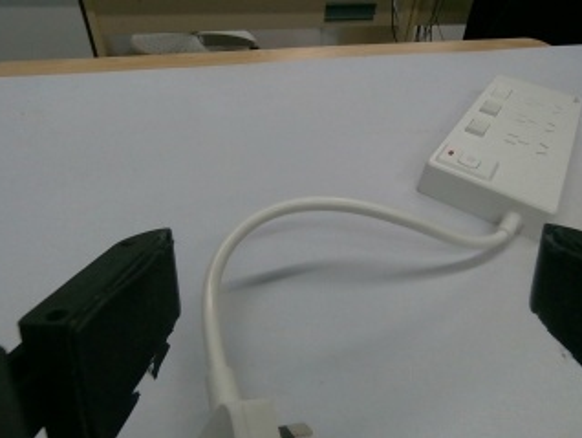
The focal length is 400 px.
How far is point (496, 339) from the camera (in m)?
0.196
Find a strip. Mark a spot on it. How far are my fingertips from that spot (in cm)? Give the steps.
Where the fingertips would meet: pixel (347, 246), depth ≈ 11.4 cm
Strip: pixel (507, 142), depth ≈ 29.9 cm
Ahead = object depth − fingertip depth = 29.9 − 11.4 = 18.5 cm
Right of the fingertips ≈ 13.8 cm
Down from the fingertips ≈ -6.7 cm
Straight-line distance = √(ahead² + right² + down²) = √(18.5² + 13.8² + (-6.7)²) = 24.0 cm
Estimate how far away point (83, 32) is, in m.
1.225
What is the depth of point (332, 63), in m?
0.451
